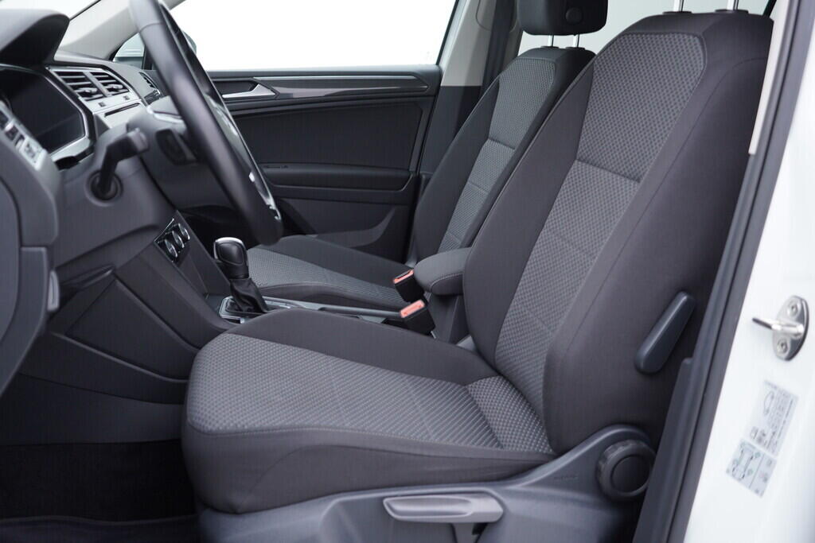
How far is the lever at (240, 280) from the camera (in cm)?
147.7
